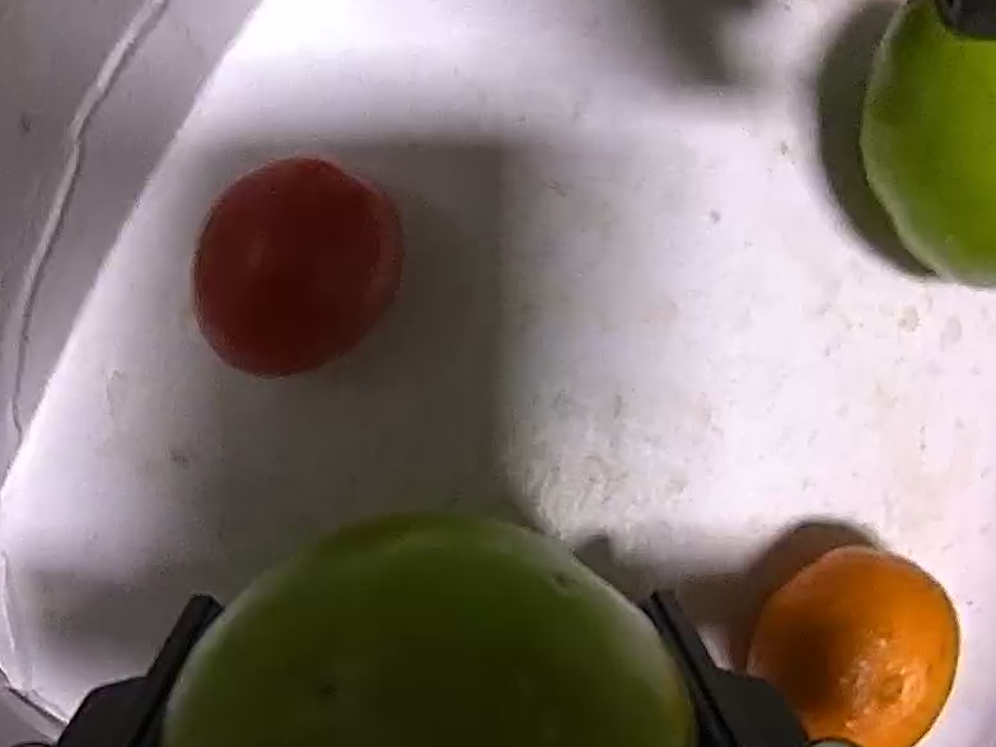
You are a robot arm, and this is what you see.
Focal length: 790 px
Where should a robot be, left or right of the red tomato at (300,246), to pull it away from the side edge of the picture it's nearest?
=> right
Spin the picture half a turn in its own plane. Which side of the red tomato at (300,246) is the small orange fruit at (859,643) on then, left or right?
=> left
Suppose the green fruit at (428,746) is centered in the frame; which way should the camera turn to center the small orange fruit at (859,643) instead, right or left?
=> right
